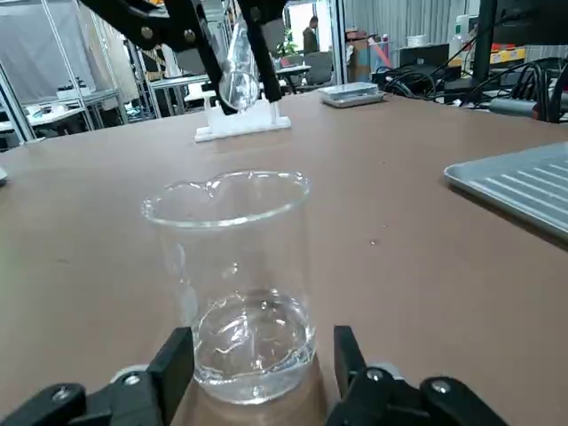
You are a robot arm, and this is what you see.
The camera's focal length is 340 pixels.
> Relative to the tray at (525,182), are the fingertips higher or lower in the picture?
lower
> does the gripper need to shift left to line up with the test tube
yes
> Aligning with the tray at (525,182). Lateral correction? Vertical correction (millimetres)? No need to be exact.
252mm right and 65mm up
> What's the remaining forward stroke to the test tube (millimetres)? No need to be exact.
approximately 121mm
